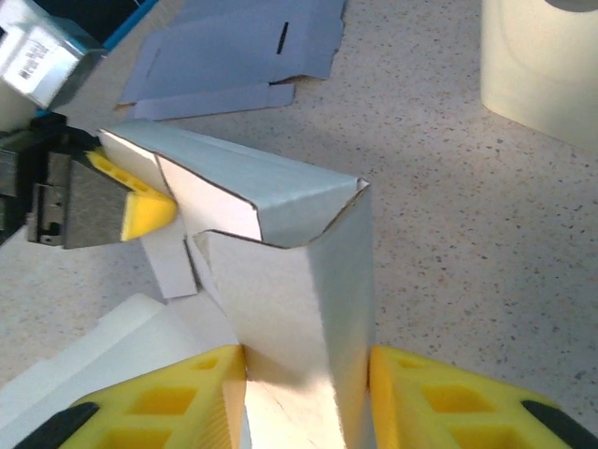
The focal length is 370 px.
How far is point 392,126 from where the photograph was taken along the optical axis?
0.32 meters

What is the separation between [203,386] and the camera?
0.229 ft

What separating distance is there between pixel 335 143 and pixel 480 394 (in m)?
0.29

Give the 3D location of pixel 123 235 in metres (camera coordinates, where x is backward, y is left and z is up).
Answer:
(-0.227, 0.110, -0.004)

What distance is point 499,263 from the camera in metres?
0.24

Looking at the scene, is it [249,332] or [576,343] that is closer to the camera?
[249,332]

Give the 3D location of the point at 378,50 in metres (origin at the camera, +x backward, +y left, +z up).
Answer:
(-0.367, -0.079, 0.179)

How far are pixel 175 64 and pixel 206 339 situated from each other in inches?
14.82

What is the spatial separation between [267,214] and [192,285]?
0.729 ft

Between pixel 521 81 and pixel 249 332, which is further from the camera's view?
pixel 521 81

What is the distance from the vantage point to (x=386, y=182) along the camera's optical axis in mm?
295

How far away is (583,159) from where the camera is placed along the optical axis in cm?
24.7

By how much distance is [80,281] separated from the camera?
0.37 m

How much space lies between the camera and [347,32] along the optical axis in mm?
398

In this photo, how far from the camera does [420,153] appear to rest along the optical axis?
295 mm

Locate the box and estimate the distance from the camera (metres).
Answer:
(280, 207), 0.076 metres

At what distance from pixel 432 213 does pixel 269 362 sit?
21.3cm

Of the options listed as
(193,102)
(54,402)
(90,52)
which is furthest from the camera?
(193,102)
